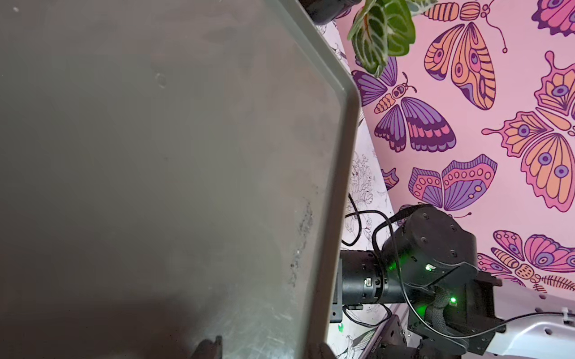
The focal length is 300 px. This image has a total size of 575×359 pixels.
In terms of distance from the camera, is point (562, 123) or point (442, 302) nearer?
point (442, 302)

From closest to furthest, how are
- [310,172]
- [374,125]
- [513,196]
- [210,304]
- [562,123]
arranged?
1. [210,304]
2. [310,172]
3. [562,123]
4. [513,196]
5. [374,125]

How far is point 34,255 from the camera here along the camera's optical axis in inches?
2.87

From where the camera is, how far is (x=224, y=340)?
108 millimetres

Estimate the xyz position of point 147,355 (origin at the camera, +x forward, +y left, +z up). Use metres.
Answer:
(0.087, 0.043, -0.050)

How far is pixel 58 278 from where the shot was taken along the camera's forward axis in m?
0.076

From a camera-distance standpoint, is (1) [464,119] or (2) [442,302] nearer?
(2) [442,302]

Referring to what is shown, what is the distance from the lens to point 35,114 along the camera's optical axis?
8.0 centimetres

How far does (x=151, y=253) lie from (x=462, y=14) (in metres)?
0.740

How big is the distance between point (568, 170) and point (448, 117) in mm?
221

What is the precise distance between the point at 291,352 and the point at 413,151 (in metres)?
0.689

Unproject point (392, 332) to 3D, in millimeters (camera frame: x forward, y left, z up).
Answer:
(596, -203, -282)

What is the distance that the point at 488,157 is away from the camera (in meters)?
0.657

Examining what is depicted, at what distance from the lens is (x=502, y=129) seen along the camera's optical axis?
633 mm

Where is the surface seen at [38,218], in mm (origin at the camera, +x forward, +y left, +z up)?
(75, 66, -10)

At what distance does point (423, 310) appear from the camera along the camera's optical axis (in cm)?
30.0

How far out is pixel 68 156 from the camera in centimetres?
8.4

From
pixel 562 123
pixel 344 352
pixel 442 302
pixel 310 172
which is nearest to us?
pixel 310 172

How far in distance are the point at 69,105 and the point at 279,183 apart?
89 mm

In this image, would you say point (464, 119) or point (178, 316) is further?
point (464, 119)

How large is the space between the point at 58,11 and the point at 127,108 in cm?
3.3

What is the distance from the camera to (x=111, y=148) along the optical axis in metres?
0.093

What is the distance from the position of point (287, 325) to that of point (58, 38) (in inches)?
5.14
